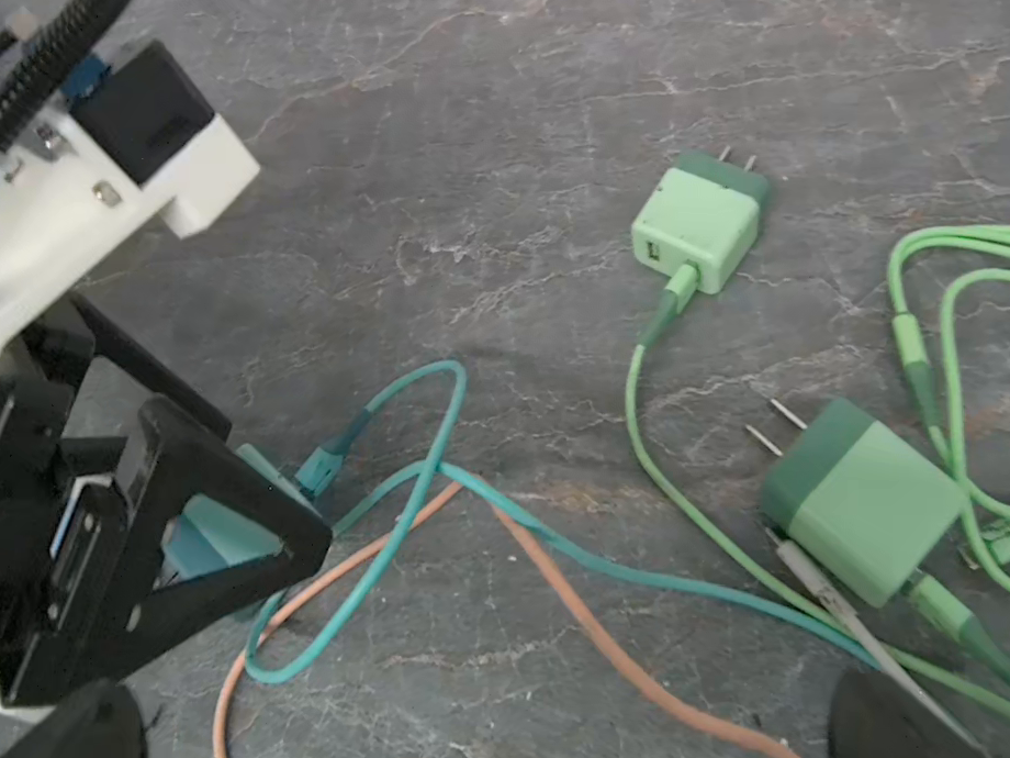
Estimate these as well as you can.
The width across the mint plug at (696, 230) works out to 4.5 centimeters.
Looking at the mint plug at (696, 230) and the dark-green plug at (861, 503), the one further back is the mint plug.
